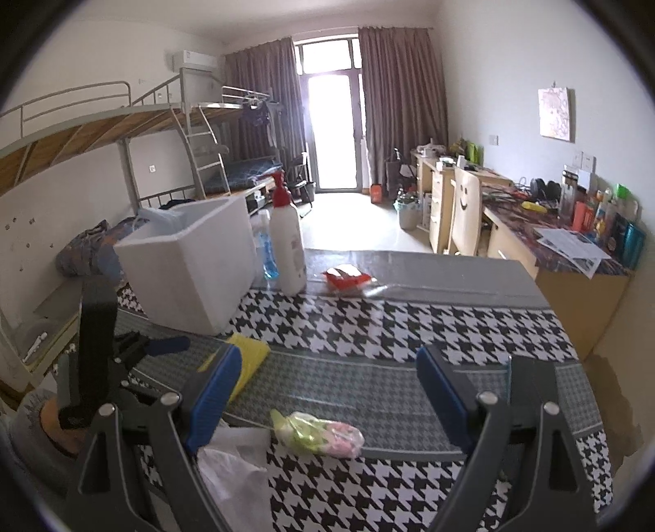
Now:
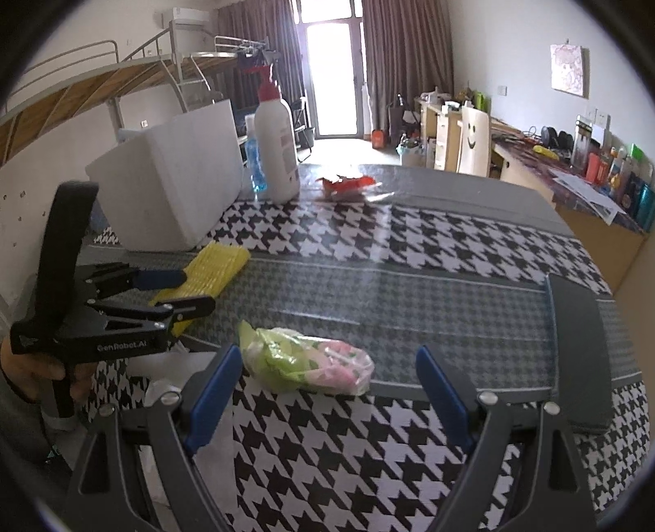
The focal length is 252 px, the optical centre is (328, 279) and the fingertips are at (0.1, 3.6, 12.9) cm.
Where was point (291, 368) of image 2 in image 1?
[311, 443]
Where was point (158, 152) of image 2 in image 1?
[190, 256]
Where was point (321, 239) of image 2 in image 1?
[326, 336]
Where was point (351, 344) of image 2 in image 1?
[349, 424]
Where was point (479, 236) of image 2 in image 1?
[455, 326]
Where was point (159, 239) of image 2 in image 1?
[188, 324]
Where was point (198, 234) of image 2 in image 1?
[222, 322]
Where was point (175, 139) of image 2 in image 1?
[202, 242]
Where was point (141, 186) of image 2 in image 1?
[173, 281]
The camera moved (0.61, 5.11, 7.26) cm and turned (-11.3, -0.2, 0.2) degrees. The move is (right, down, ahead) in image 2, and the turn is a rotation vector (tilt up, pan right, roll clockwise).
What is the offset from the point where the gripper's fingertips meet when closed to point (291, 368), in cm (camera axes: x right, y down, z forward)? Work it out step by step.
In image 1: (311, 443)
Lens distortion: too large to triangulate
Estimated depth ≈ 12.3 cm
Right of the camera ≈ -1.9 cm
Down from the camera ≈ 4.6 cm
Offset = (right, down, depth) - fingertips = (-1.9, 4.6, 12.3) - (0.1, 3.6, 12.9) = (-2.0, 1.0, -0.6) cm
Would closing now pinch that exact spot? yes
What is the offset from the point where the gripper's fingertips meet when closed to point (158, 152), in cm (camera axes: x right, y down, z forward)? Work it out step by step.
In image 1: (190, 256)
Lens distortion: too large to triangulate
Estimated depth ≈ 18.7 cm
Right of the camera ≈ -17.2 cm
Down from the camera ≈ -12.9 cm
Offset = (right, down, depth) - fingertips = (-17.2, -12.9, 18.7) - (0.1, 3.6, 12.9) = (-17.3, -16.5, 5.8) cm
Would closing now pinch that exact spot? no
